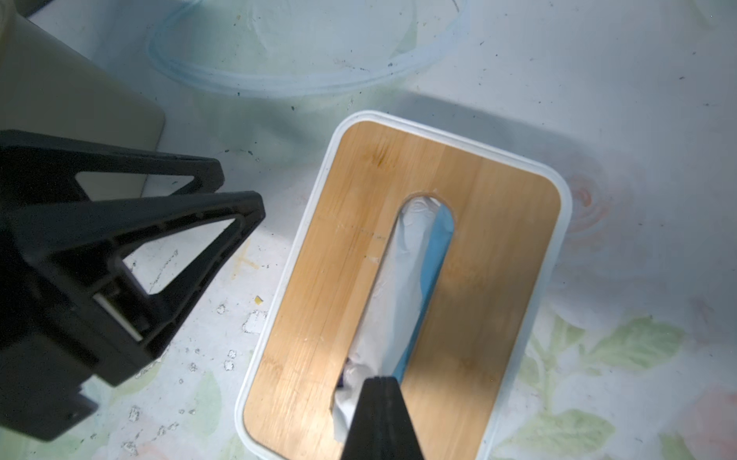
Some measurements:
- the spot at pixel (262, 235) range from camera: 21 cm
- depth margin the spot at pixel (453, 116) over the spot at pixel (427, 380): 8 cm
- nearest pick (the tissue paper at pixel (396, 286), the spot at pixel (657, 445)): the tissue paper at pixel (396, 286)
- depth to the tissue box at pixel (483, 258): 13 cm
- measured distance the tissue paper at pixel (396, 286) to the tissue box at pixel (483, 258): 4 cm
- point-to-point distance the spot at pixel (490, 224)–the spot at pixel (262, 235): 17 cm
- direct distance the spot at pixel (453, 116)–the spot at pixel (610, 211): 12 cm
